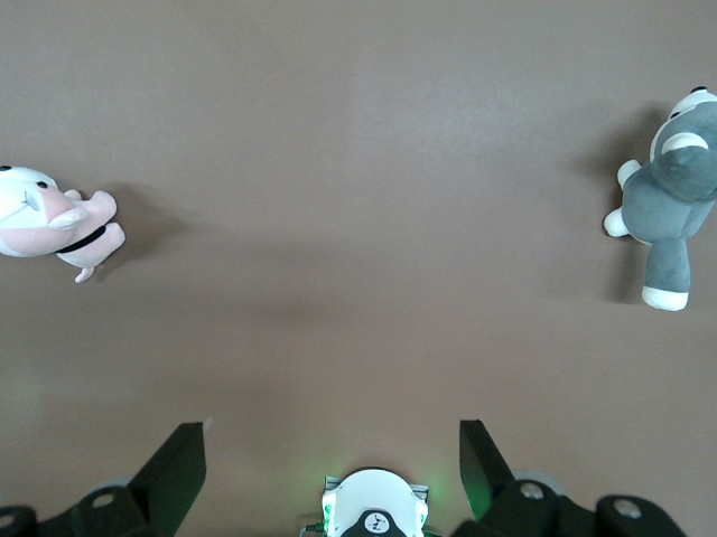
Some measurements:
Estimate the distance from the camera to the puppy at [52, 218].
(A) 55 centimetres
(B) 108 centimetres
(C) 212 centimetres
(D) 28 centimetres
(A)
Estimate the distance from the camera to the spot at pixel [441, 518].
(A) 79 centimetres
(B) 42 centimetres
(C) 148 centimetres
(A)
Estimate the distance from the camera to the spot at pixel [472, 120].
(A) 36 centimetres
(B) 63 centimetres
(B)
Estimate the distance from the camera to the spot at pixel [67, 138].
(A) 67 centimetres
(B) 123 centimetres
(A)
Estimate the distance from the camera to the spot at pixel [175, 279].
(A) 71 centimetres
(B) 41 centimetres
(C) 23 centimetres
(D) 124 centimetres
(A)
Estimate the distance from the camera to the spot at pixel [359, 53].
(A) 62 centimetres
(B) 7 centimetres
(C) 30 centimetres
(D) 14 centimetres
(A)
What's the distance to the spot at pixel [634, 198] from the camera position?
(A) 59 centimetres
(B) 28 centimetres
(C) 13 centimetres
(A)
